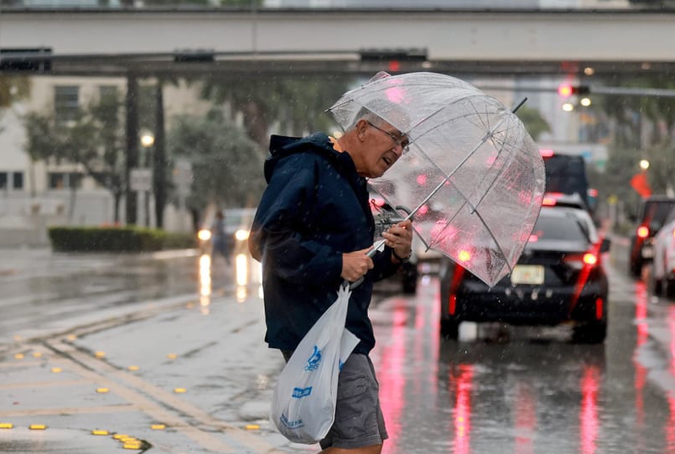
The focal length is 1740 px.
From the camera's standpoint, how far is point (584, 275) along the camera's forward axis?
18.6 meters

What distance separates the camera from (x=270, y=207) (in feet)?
20.4

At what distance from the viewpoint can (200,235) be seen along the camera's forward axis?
62.1 metres

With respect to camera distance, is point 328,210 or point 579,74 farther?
point 579,74

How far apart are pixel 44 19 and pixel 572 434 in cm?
4519

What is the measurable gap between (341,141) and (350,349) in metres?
0.81

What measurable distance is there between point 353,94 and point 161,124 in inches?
2560

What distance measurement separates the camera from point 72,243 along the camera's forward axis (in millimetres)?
63245

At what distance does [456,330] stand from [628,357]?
2315mm

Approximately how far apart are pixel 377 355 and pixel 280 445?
260 inches

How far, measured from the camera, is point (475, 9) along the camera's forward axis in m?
52.5

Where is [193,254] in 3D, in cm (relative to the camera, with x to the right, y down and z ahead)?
(-509, 99, 6146)

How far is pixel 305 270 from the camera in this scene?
617 cm

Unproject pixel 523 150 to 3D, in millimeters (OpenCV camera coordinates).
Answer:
(725, -297, 6772)

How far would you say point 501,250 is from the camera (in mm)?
6808

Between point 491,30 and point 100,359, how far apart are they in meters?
37.6

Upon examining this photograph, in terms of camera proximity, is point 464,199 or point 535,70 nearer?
point 464,199

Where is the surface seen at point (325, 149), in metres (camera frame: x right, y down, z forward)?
(-0.04, -0.28, 6.29)

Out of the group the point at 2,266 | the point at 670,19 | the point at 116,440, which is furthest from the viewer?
the point at 670,19

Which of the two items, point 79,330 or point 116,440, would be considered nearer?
point 116,440

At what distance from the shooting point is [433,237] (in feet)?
22.1

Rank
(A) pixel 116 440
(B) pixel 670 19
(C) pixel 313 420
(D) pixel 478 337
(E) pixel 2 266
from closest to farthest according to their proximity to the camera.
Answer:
(C) pixel 313 420, (A) pixel 116 440, (D) pixel 478 337, (E) pixel 2 266, (B) pixel 670 19

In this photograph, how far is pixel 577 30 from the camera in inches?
2089
